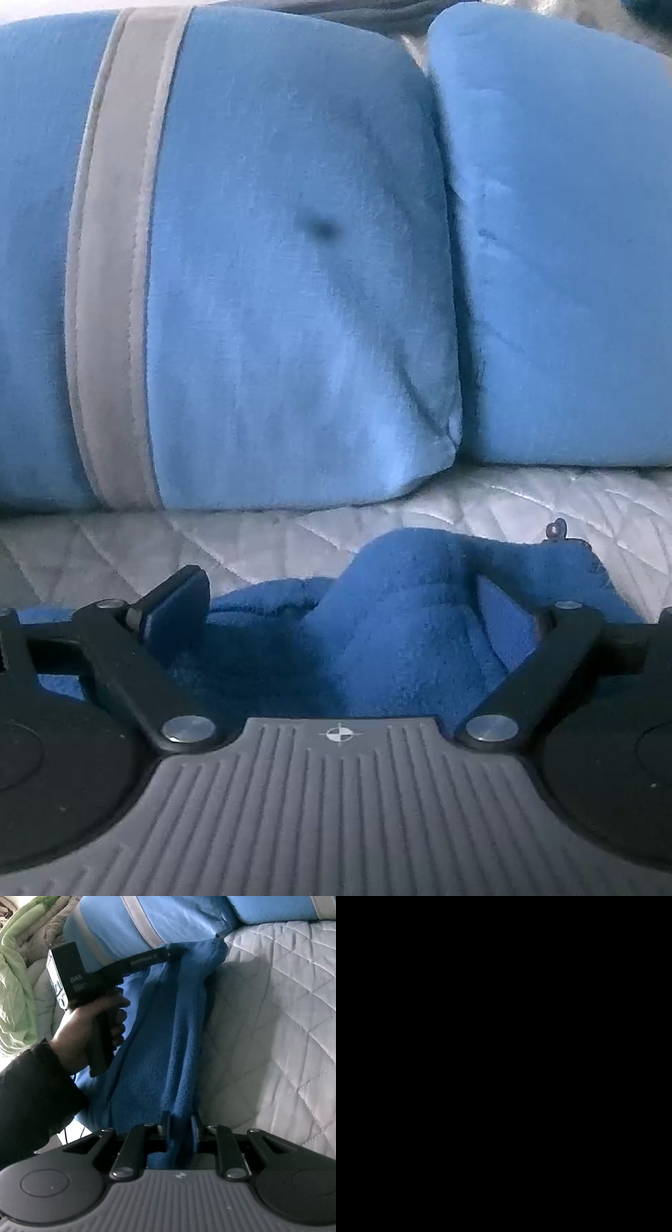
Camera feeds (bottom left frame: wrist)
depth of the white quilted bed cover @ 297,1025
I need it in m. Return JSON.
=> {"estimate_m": 0.169}
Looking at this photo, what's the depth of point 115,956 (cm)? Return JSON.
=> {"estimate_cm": 53.3}
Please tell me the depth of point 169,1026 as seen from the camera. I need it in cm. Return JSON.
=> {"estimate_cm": 21.9}
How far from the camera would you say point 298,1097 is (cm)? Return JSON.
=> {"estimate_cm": 14.0}
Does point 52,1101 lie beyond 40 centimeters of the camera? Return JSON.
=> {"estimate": false}
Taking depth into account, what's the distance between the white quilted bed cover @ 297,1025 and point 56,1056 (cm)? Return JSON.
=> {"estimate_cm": 28.0}
